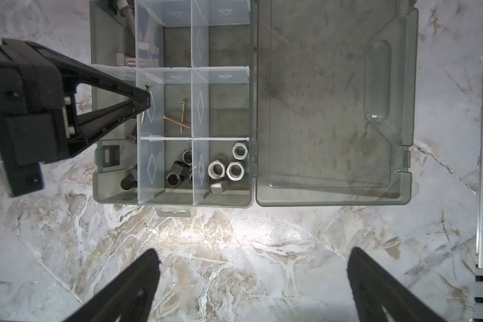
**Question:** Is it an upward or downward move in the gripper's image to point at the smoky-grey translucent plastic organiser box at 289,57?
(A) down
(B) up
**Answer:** (B) up

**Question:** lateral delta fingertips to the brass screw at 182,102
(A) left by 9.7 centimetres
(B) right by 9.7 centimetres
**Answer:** (A) left by 9.7 centimetres

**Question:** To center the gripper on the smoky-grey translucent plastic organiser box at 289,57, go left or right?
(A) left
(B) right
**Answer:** (B) right

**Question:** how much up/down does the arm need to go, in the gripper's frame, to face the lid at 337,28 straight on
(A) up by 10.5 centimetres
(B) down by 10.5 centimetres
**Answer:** (A) up by 10.5 centimetres

